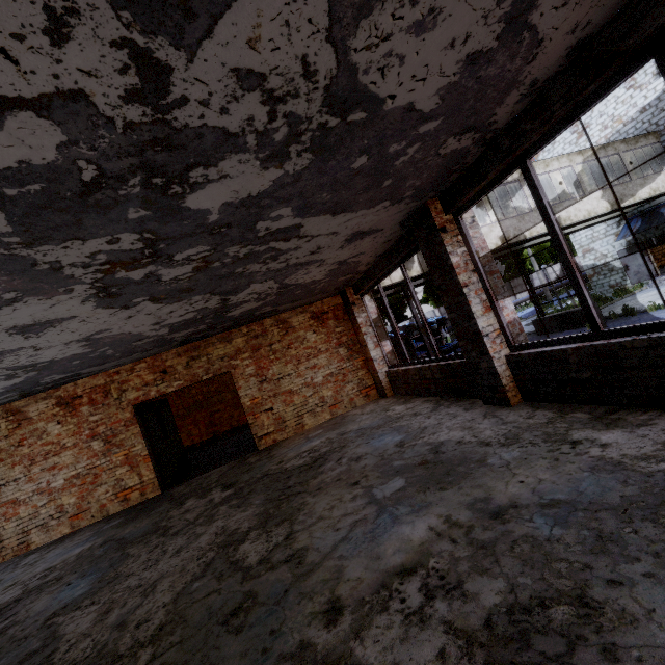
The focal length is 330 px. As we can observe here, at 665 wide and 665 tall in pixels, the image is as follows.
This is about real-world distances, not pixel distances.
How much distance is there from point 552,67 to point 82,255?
442cm

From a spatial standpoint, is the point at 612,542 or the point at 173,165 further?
the point at 173,165

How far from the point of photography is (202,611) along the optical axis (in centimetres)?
272

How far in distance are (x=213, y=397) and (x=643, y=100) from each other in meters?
26.2

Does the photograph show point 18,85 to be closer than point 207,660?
Yes

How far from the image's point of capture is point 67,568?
506 cm

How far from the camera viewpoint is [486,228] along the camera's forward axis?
13.5 meters

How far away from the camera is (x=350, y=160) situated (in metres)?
3.10

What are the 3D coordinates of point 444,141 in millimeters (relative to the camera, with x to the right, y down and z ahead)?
(1146, -1957, 3412)

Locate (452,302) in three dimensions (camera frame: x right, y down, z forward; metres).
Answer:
(1.84, -0.46, 5.11)

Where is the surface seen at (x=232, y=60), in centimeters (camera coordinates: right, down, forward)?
(-53, -144, 176)

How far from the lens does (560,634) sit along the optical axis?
152cm

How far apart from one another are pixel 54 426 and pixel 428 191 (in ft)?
30.4

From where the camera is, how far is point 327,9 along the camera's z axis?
5.53 ft

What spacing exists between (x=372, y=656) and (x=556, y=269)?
5251 cm

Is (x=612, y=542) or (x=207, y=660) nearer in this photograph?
(x=612, y=542)

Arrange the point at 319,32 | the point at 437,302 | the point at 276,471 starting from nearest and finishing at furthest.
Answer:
the point at 319,32, the point at 276,471, the point at 437,302

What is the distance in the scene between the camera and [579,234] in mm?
22062

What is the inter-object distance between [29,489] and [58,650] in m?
6.20

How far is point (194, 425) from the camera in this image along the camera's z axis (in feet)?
54.2

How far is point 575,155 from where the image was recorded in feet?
50.3

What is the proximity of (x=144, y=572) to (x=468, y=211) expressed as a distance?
6380mm

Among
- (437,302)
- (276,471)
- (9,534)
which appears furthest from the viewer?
(437,302)
